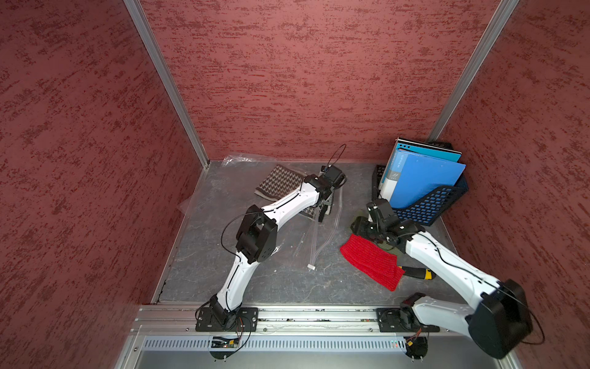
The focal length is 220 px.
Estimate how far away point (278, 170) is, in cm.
115.4
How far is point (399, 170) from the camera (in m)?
0.878
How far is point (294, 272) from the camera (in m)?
0.860
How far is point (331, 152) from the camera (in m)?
1.211
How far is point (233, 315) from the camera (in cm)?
66.1
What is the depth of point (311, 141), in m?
1.151
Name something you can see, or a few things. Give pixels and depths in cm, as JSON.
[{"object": "red knit scarf", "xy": [381, 265], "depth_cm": 85.2}, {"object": "clear plastic vacuum bag", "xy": [241, 182], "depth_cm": 112.0}, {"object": "houndstooth black white scarf", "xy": [281, 180], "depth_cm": 111.8}, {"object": "aluminium front rail", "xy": [274, 321], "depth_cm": 76.3}, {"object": "black mesh file basket", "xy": [426, 212], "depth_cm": 92.3}, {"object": "teal notebook", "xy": [413, 145], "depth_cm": 87.4}]
